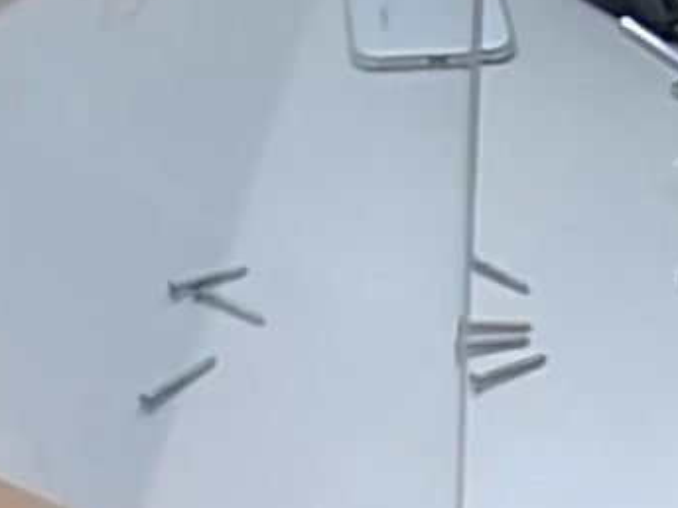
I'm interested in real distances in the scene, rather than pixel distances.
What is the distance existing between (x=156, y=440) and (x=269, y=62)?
206 millimetres

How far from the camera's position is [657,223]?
50.1 centimetres

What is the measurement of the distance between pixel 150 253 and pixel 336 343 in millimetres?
79

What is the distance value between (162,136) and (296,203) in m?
0.07

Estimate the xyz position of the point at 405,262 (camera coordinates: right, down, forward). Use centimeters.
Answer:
(2.4, 0.3, 48.6)

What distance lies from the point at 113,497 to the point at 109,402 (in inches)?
1.44

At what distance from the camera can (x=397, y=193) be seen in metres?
0.52

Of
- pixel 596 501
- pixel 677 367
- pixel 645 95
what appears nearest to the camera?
pixel 596 501

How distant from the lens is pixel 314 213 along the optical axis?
50.6cm

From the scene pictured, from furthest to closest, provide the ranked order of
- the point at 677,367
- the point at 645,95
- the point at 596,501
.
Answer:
the point at 645,95 > the point at 677,367 > the point at 596,501

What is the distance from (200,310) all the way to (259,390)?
0.138 ft

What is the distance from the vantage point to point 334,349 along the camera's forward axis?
45.6 cm

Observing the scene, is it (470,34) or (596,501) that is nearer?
(596,501)

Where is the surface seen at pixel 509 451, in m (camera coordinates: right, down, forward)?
(0.054, 0.063, 0.426)

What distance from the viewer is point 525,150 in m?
0.54

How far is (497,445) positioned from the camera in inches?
16.85

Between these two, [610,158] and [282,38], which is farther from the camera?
[282,38]

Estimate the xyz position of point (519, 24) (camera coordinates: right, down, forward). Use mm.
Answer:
(82, -105, 607)

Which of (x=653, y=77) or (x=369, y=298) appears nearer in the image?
(x=369, y=298)

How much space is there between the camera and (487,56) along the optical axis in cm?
58.6

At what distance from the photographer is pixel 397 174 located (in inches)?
20.61

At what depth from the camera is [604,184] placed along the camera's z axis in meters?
0.52
